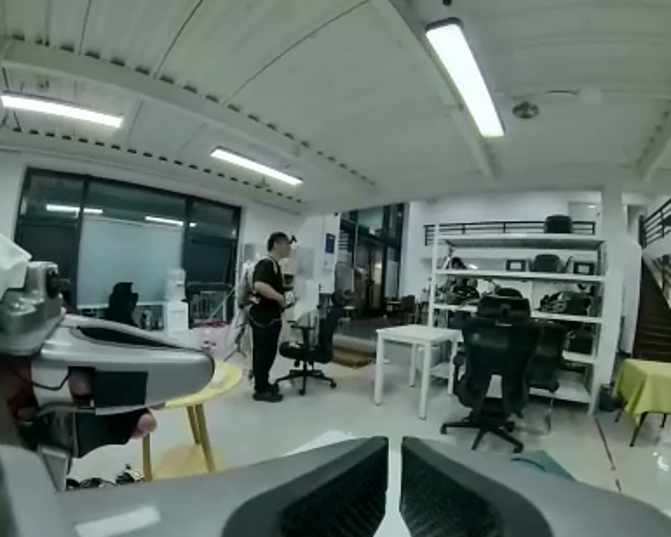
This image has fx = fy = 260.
3D distance between the spot at (187,239) and the spot at (298,89): 3.16 meters
distance from camera to the spot at (187,239): 4.38 meters
sensor-to-spot at (406,84) distance: 2.01 meters
the spot at (403,138) z-depth: 2.85 meters
nearer of the spot at (553,157) and the spot at (203,239): the spot at (553,157)
